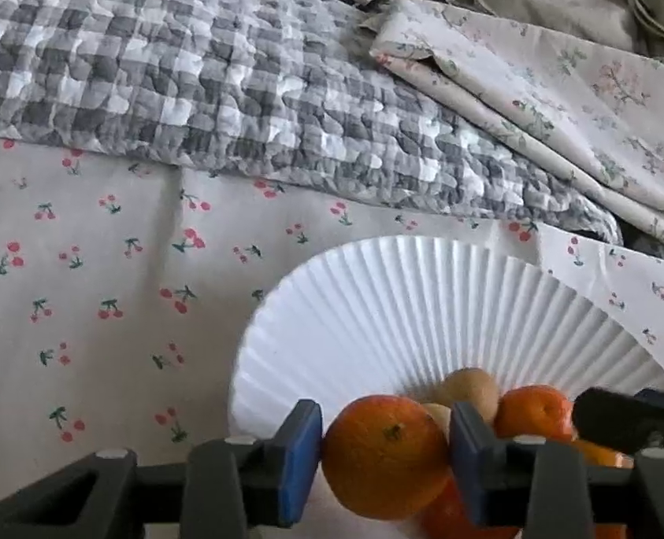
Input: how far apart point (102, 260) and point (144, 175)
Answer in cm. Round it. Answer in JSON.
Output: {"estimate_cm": 7}
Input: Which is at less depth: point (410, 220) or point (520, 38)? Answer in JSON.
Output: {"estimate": "point (410, 220)"}
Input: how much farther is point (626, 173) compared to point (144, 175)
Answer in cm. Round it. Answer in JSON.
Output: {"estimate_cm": 11}
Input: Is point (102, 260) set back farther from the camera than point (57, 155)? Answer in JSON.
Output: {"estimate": false}
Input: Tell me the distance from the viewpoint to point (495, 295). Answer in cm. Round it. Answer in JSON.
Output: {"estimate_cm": 27}
